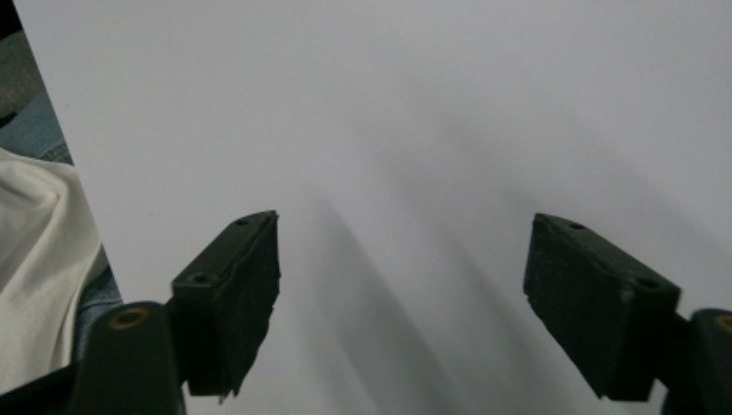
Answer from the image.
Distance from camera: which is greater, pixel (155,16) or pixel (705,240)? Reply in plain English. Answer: Looks like pixel (155,16).
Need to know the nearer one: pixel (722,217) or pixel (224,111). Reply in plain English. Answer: pixel (722,217)
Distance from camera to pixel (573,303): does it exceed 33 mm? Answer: yes
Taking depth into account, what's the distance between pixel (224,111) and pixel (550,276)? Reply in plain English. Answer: roughly 143 mm
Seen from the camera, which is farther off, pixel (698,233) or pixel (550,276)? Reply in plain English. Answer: Pixel (698,233) is deeper.
